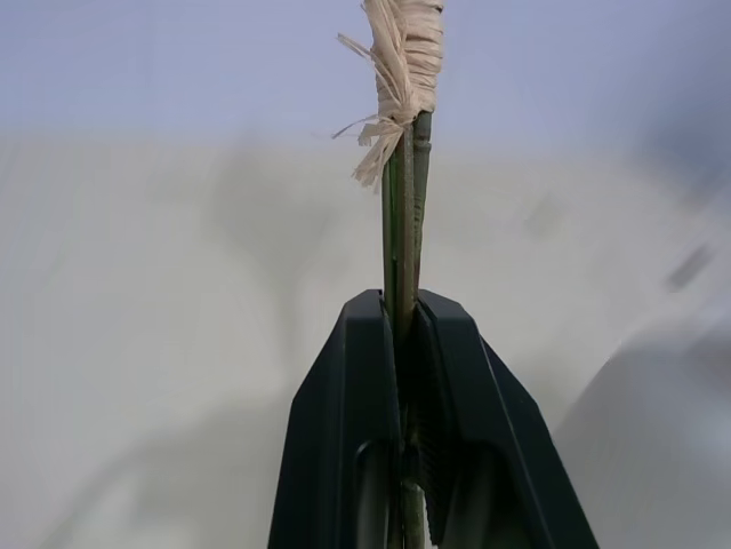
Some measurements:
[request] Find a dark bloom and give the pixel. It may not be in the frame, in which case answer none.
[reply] none
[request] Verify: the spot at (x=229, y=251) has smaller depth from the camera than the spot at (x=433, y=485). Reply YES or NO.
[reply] NO
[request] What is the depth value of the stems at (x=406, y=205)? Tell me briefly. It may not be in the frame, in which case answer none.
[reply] Approximately 3.2 in.
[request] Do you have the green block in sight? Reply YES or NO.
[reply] NO
